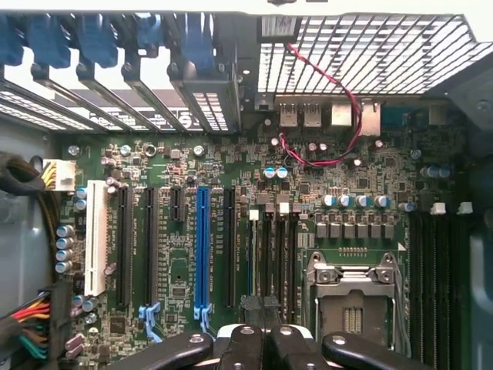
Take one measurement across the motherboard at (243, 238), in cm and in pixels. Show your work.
Physical size ≈ 27.3 cm
Edges: (60, 248), (409, 230)
Size in pixels = √((409 - 60)² + (248 - 230)²) = 349 px
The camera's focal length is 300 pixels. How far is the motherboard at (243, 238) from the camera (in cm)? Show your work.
Depth = focal length × physical size / size in pixels = 300 × 27.3 / 349 = 23.5 cm
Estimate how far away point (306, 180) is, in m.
0.241
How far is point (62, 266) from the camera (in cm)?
23.2
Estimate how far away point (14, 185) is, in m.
0.184
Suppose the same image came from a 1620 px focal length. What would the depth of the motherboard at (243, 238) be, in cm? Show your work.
Depth = focal length × physical size / size in pixels = 1620 × 27.3 / 349 = 126.7 cm
